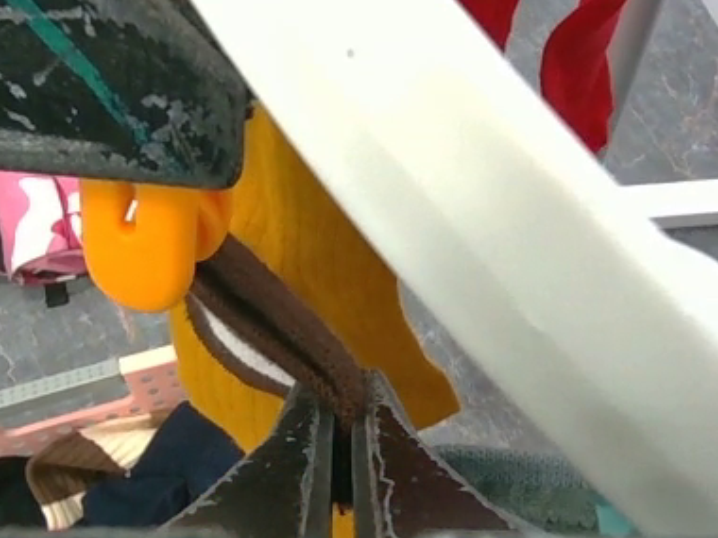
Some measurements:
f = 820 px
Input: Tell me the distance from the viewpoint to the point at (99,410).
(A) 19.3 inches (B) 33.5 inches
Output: A
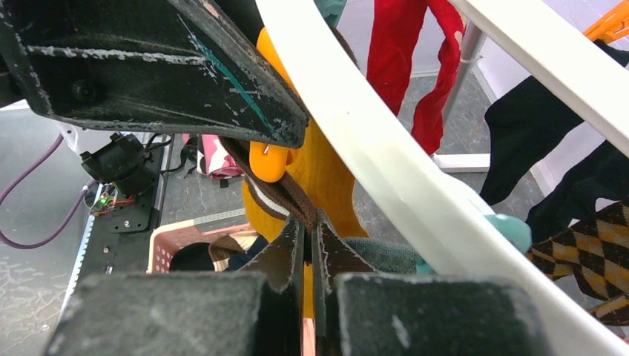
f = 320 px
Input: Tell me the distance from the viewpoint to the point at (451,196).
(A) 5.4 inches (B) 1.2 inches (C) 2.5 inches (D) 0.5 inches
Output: C
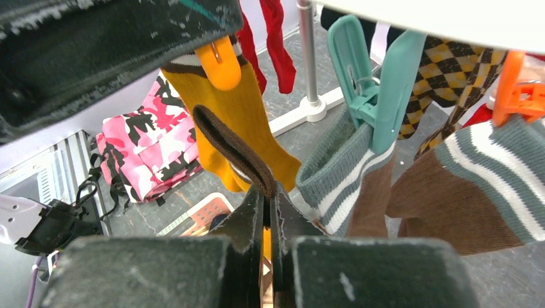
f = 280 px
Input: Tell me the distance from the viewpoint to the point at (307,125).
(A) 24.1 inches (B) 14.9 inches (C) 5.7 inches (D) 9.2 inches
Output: A
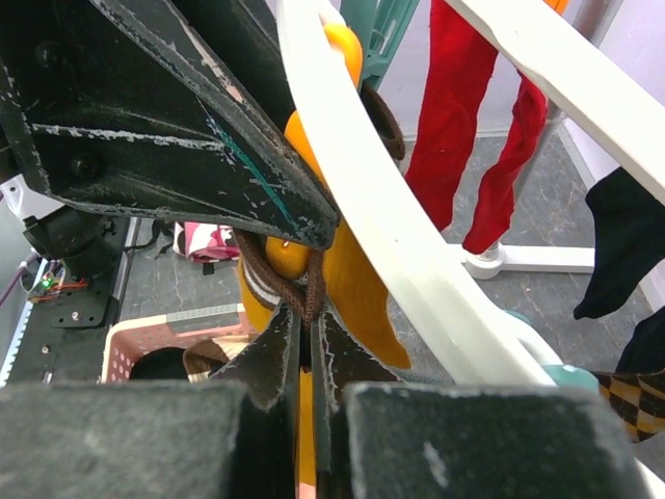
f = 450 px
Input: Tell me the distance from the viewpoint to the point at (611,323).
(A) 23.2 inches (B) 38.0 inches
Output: A
